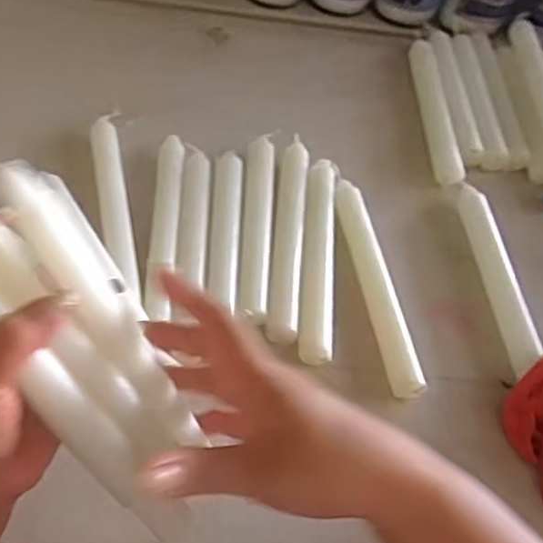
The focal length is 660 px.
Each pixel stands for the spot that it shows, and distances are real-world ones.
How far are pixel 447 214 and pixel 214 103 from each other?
23.1cm

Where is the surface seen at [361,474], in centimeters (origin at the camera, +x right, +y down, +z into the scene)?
(3.6, 8.5, 28.0)

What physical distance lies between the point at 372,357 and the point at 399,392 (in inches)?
1.19

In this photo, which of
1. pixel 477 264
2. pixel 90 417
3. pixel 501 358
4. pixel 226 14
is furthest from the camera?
pixel 226 14

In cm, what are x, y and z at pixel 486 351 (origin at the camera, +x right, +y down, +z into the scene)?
(15.4, 6.3, 53.0)

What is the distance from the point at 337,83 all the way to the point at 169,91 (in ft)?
0.566

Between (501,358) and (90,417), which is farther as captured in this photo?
(501,358)

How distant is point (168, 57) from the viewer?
0.684 meters

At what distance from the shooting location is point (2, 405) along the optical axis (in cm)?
27.1

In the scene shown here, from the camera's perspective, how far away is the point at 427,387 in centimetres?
47.5

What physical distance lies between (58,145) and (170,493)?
1.284 ft

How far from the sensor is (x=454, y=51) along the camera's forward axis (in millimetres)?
783

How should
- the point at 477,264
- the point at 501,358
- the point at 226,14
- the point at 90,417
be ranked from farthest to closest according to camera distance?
the point at 226,14
the point at 477,264
the point at 501,358
the point at 90,417

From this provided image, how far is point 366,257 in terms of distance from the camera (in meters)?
0.546

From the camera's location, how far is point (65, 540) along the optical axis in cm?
36.4

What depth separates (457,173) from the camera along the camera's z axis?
64.6cm

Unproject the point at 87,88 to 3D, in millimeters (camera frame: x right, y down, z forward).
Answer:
(-177, -171, 635)

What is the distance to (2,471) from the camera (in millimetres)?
281

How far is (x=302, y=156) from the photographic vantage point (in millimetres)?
609

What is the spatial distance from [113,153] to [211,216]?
0.352 ft

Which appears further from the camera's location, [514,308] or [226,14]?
[226,14]

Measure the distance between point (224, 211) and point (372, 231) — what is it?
12.0 cm

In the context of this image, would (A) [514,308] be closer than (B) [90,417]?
No
